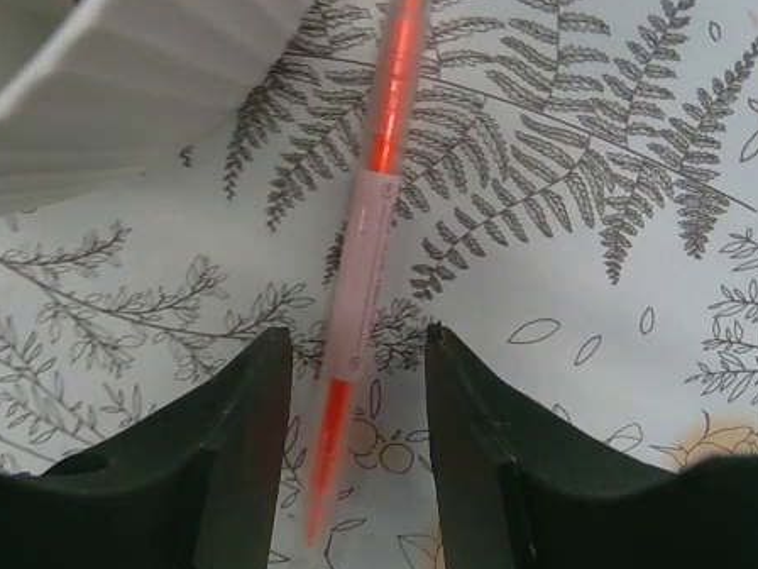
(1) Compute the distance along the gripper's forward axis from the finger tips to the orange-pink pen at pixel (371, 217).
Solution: About 20 millimeters
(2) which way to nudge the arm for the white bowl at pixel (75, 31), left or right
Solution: Left
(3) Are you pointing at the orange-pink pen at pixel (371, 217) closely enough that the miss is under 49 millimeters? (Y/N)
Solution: Y
